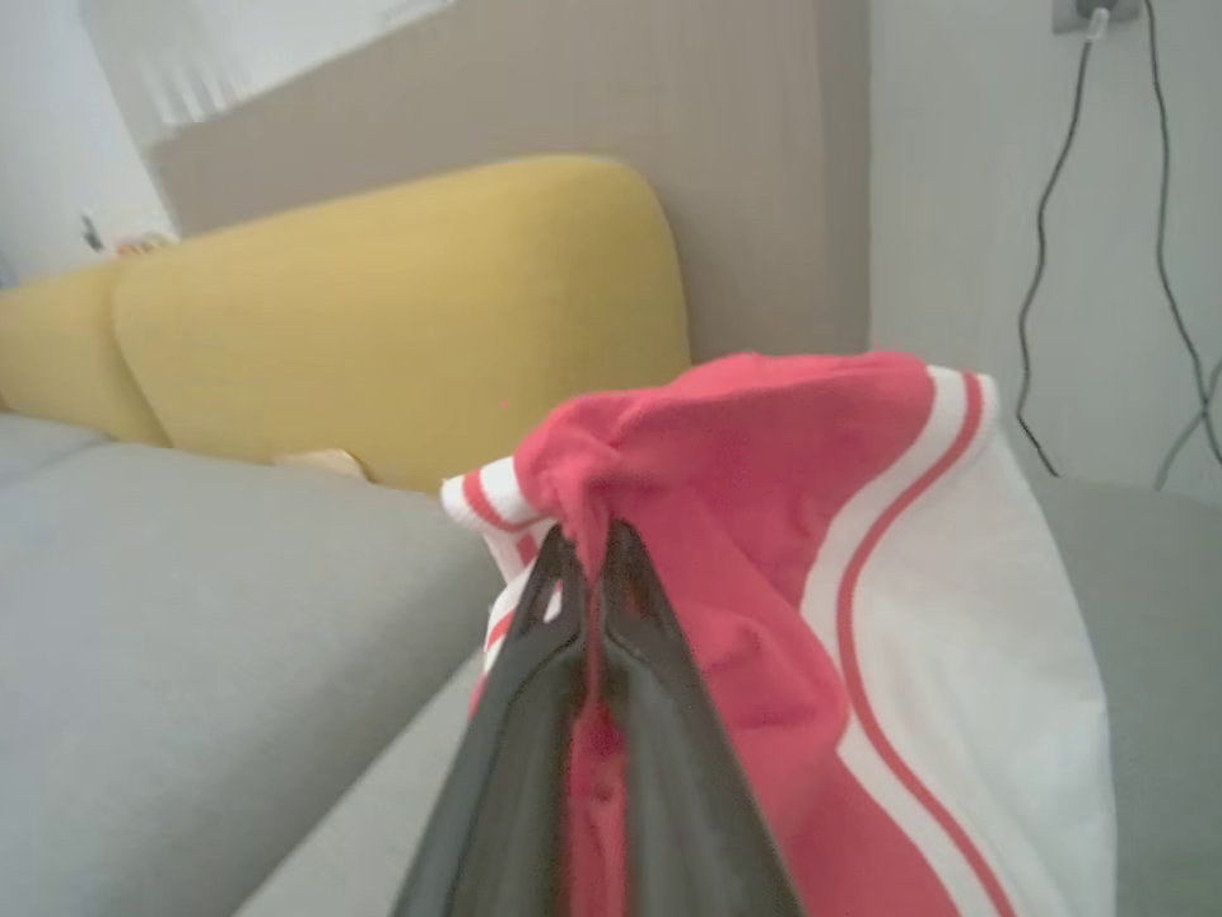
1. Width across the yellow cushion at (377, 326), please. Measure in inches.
14.5 in
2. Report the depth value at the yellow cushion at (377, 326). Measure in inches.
29.7 in
